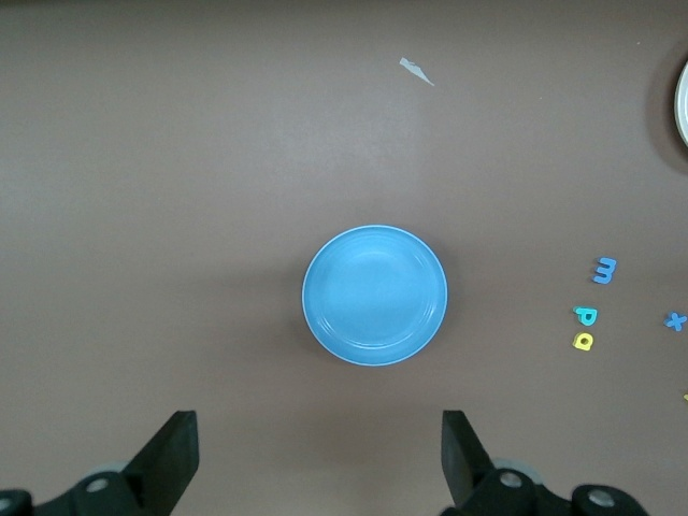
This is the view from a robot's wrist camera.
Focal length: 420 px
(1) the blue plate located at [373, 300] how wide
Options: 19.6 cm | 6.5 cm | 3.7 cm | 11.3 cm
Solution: 19.6 cm
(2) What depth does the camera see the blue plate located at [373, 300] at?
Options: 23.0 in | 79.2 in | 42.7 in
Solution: 23.0 in
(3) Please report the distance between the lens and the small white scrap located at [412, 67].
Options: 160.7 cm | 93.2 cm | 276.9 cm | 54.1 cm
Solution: 54.1 cm
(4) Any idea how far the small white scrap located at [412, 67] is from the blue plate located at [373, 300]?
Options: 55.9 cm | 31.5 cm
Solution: 31.5 cm
